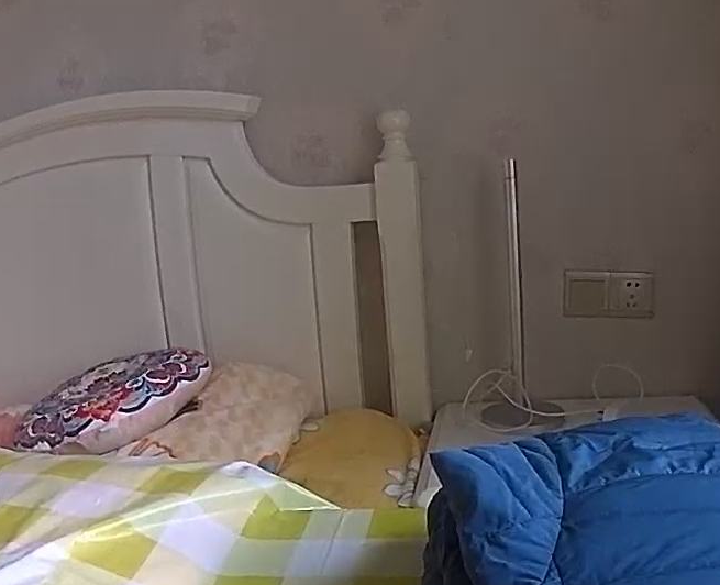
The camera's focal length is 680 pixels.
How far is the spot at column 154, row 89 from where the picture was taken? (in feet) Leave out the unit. 4.3
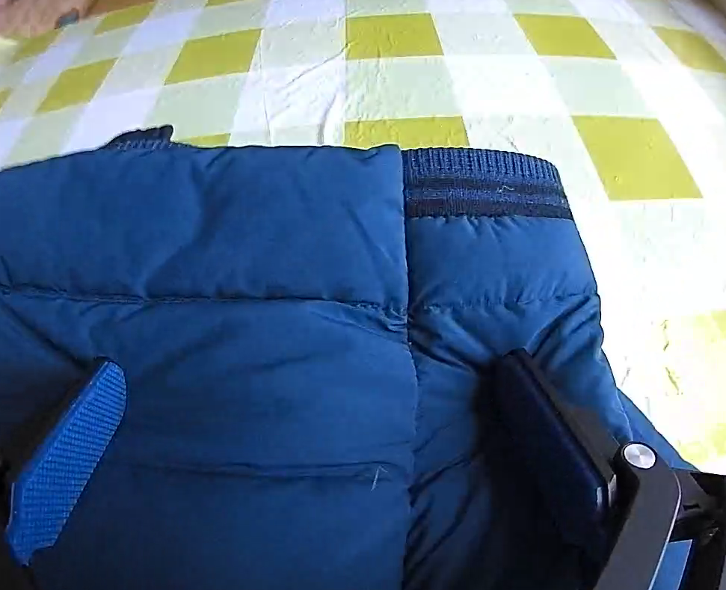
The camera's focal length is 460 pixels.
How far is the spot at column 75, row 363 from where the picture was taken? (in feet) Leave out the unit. 0.4
